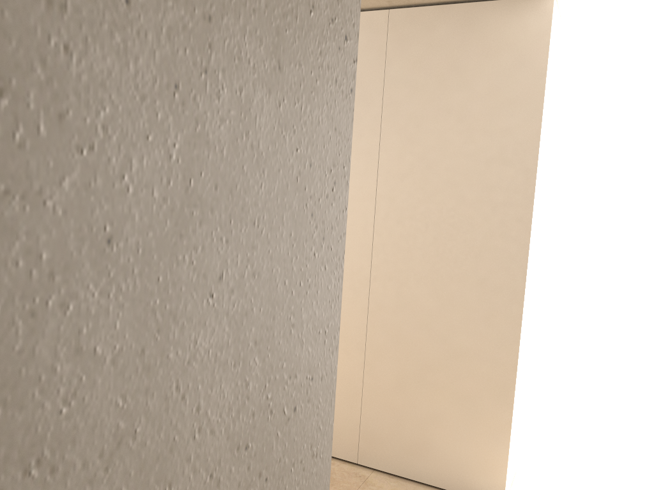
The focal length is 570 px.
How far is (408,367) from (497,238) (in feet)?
2.71

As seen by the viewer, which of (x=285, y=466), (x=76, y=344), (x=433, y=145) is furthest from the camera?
(x=433, y=145)

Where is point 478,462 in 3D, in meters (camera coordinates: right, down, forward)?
(0.77, 1.11, 2.88)

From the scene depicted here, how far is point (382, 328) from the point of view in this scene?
3064 mm

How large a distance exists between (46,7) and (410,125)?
2.80 meters

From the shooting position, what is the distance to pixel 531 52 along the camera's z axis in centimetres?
264

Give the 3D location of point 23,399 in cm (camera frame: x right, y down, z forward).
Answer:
(-12, 6, 23)

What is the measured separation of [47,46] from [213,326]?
0.59ft

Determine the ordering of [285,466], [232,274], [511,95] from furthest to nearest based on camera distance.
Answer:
[511,95]
[285,466]
[232,274]

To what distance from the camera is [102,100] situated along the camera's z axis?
0.25 meters

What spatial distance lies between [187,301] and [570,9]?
304cm

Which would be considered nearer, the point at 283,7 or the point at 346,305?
the point at 283,7

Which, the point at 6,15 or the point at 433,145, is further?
the point at 433,145

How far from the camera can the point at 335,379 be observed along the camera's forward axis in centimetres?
52

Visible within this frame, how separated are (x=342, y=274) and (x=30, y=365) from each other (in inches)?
12.1

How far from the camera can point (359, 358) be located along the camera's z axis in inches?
124

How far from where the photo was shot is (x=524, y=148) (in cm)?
268

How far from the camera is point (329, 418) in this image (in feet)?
1.69

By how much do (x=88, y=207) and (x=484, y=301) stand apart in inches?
107

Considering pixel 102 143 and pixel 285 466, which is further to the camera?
pixel 285 466

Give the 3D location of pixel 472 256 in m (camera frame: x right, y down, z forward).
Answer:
(0.73, 0.06, 2.82)

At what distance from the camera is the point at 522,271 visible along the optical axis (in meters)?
2.72

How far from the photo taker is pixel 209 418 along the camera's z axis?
1.14ft
